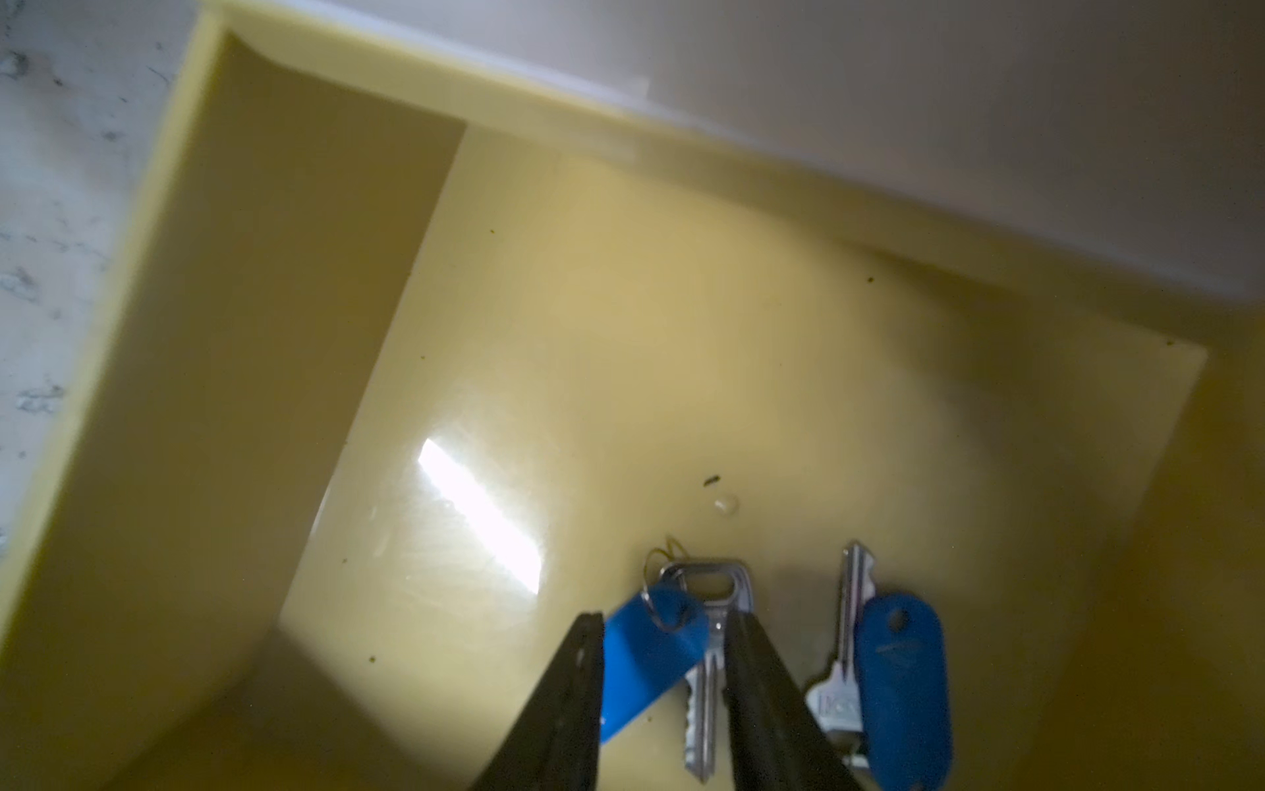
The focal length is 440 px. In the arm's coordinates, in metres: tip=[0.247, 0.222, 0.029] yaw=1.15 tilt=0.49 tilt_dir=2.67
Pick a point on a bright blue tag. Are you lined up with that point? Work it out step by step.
Bright blue tag: at (649, 644)
Spot straight below the gripper: (652, 608)
Error right in the image: about 0.000 m
Error up in the image: about -0.009 m
Image right, in the arm's axes = (cos(yaw), sin(yaw)) = (cos(1.15), sin(1.15)) = (0.408, 0.913)
Image up, in the arm's axes = (-sin(yaw), cos(yaw)) = (-0.913, 0.408)
Move = error right * image right + error up * image up = 0.000 * (0.408, 0.913) + (-0.009) * (-0.913, 0.408) = (0.008, -0.004) m
Goal = tip + move = (0.247, 0.222) + (0.008, -0.004) = (0.255, 0.218) m
Distance to move = sqrt(0.008^2 + (-0.004)^2) = 0.009 m
Lined up (within 0.02 m)? 0.009 < 0.02, so yes
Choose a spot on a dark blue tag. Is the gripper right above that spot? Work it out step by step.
Dark blue tag: at (904, 685)
Spot straight below the gripper: (652, 608)
Error right in the image: about 0.063 m
Error up in the image: about -0.019 m
Image right, in the arm's axes = (cos(yaw), sin(yaw)) = (cos(1.15), sin(1.15)) = (0.408, 0.913)
Image up, in the arm's axes = (-sin(yaw), cos(yaw)) = (-0.913, 0.408)
Move = error right * image right + error up * image up = 0.063 * (0.408, 0.913) + (-0.019) * (-0.913, 0.408) = (0.043, 0.050) m
Goal = tip + move = (0.247, 0.222) + (0.043, 0.050) = (0.290, 0.272) m
Distance to move = sqrt(0.043^2 + 0.050^2) = 0.066 m
Lined up (within 0.02 m)? 0.066 >= 0.02, so no
